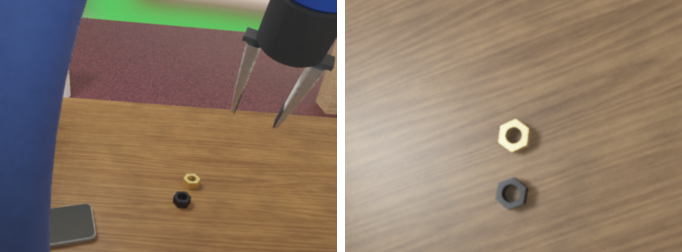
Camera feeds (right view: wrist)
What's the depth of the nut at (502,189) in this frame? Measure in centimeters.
35.4
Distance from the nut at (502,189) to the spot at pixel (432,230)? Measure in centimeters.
8.1
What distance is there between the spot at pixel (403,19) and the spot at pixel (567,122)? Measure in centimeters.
20.1
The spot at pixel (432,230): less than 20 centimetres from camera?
no
